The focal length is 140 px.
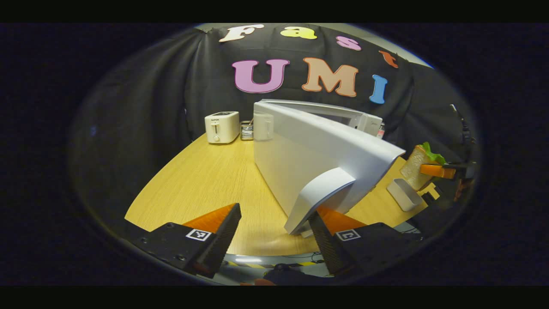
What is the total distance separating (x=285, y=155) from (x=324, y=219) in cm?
12.6

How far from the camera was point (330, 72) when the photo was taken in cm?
57.1

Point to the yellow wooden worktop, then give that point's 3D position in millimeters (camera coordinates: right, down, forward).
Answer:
(206, 180), at (-189, 72, 344)

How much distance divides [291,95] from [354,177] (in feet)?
2.279

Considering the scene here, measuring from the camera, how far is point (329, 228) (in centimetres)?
8.7

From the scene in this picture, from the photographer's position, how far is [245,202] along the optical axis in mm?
288

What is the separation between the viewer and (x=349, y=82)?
588 millimetres

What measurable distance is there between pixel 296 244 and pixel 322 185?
0.167 m

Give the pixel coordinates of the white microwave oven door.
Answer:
[319,172]

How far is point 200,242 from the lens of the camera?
0.062 metres

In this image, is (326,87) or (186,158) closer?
(186,158)

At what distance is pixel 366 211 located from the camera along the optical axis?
10.05 inches

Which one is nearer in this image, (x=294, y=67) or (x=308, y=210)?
(x=308, y=210)

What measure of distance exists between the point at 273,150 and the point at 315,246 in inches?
8.48

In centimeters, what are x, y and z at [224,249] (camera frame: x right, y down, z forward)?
(-4.2, 8.8, 8.6)

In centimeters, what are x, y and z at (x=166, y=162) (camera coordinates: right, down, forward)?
(-61.2, 3.3, 60.0)

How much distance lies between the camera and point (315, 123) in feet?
0.442

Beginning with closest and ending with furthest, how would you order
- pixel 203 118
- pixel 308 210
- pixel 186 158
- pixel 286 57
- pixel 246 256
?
pixel 308 210
pixel 246 256
pixel 186 158
pixel 286 57
pixel 203 118

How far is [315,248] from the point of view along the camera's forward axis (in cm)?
18.0
